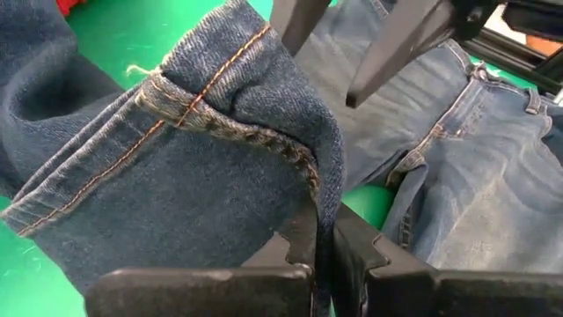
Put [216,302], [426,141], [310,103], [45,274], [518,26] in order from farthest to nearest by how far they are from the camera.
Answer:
[426,141] > [45,274] > [518,26] > [310,103] > [216,302]

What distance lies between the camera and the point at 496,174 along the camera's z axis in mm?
306

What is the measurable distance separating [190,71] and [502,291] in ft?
0.286

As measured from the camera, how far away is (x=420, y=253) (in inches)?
9.73

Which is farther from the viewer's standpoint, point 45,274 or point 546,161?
point 546,161

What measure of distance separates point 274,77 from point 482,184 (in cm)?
29.0

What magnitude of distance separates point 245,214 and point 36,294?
0.219 meters

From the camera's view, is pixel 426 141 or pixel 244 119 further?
pixel 426 141

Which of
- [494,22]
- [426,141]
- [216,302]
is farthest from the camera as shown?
[494,22]

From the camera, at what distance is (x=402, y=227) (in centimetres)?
26.2

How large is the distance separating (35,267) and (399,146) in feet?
1.141

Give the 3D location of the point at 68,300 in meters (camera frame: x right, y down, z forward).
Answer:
(-0.170, 0.109, 0.221)

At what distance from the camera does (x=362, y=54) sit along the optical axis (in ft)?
1.266

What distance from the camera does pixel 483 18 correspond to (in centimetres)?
12.9

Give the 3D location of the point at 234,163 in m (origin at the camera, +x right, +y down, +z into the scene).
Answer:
(-0.019, 0.001, 0.110)

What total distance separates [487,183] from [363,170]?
5.29 inches

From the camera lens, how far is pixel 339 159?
0.089m

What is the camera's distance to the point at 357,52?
38.6cm

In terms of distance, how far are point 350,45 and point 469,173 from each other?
220 mm

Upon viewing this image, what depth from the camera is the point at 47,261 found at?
0.757ft

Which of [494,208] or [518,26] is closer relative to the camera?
[518,26]

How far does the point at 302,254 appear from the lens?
2.49 inches

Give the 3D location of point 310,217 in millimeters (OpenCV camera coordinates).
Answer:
(8, 16, 85)
